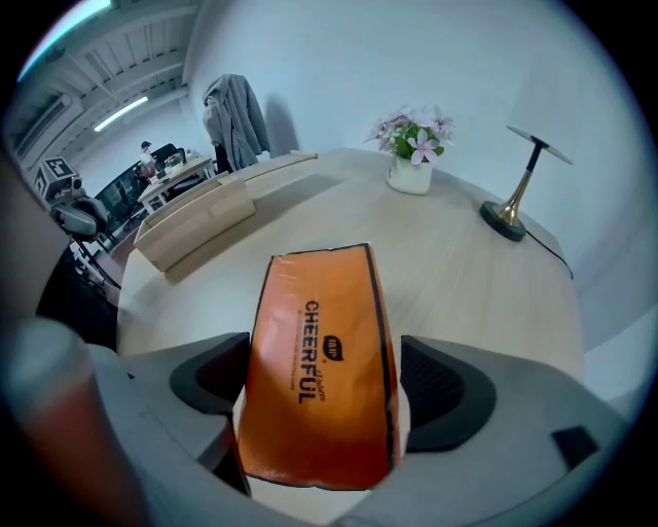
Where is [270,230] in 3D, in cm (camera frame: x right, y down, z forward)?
(-10.4, -5.6, 26.6)

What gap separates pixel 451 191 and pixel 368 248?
42.1 centimetres

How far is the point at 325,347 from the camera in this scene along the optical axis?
95 millimetres

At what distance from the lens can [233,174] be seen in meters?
0.296

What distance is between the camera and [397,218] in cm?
26.8

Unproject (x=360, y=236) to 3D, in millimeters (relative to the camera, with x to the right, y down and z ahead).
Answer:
(50, -40, 242)

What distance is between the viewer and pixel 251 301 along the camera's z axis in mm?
178

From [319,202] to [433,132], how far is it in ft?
0.895

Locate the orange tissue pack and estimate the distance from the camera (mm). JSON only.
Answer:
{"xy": [320, 341], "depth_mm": 97}

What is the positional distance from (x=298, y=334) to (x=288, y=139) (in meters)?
1.238

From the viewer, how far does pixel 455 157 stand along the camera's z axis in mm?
403

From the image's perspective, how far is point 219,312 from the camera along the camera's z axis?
0.168 metres

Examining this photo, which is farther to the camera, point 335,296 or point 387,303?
point 387,303

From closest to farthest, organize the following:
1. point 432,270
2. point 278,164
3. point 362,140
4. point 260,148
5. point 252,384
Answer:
point 252,384 → point 432,270 → point 278,164 → point 362,140 → point 260,148

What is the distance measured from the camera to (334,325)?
0.101 meters

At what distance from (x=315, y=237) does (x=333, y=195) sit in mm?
147

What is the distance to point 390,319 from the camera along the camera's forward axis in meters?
0.154
